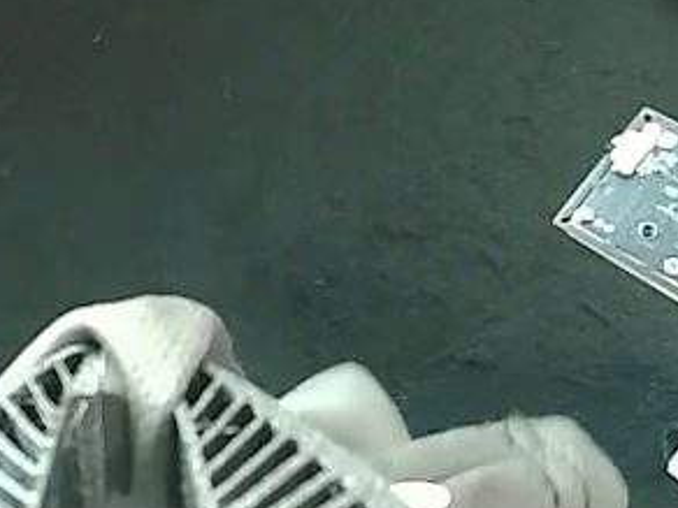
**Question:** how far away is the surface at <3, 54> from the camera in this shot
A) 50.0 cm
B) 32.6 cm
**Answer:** A)

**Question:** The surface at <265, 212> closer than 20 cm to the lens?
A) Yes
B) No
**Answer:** B)

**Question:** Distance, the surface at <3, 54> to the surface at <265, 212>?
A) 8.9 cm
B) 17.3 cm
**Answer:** B)

